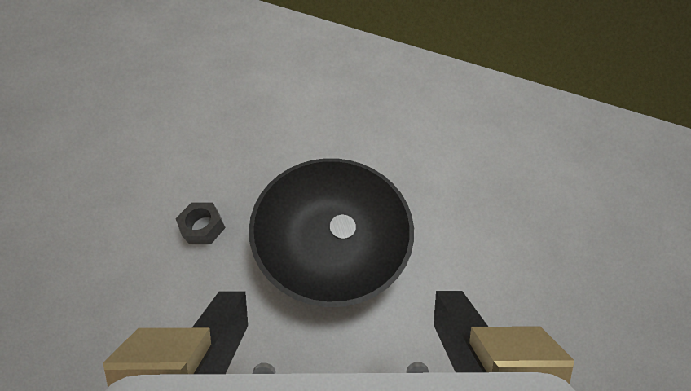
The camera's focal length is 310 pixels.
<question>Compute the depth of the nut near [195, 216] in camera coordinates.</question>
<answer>About 8.5 in.</answer>
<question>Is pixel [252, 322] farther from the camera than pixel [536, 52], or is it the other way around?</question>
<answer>Pixel [536, 52].</answer>
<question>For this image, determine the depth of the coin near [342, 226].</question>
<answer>About 8.7 in.</answer>
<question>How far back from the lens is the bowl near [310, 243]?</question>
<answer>About 8.4 in.</answer>
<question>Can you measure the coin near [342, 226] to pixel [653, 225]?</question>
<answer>About 9.9 in.</answer>
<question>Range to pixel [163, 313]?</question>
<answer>About 7.4 in.</answer>
